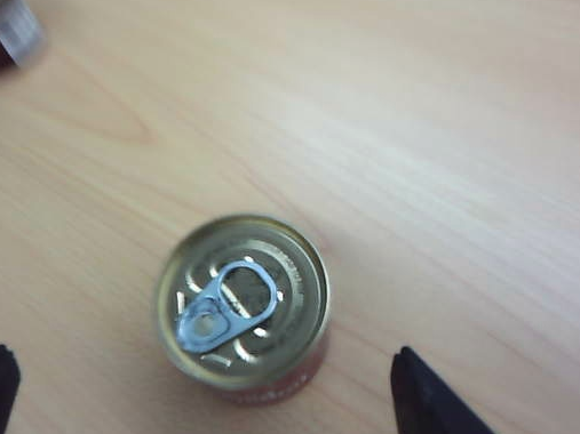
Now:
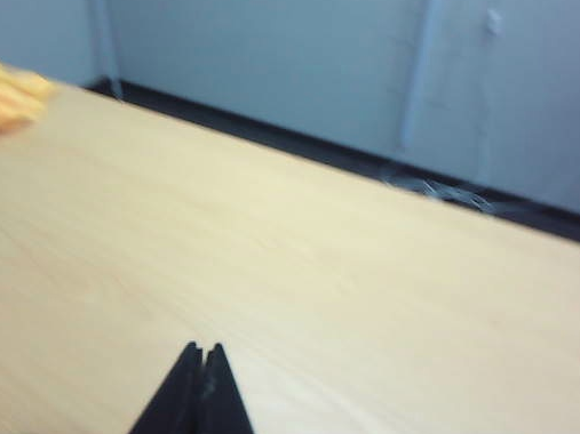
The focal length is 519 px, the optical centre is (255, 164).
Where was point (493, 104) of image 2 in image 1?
out of view
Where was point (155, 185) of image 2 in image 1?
out of view
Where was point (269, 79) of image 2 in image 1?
out of view
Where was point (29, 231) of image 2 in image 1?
out of view
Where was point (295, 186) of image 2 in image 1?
out of view
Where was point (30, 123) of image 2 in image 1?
out of view
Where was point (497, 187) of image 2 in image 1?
out of view
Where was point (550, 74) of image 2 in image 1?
out of view
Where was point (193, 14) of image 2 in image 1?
out of view
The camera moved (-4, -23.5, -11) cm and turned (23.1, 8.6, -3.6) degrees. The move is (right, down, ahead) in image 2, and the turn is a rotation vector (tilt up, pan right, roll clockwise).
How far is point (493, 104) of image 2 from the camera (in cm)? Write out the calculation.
In image 1: out of view, so can't triangulate
Depth by eye ≈ 203.9 cm
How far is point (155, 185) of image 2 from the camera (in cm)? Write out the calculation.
In image 1: out of view, so can't triangulate
Depth by eye ≈ 81.1 cm
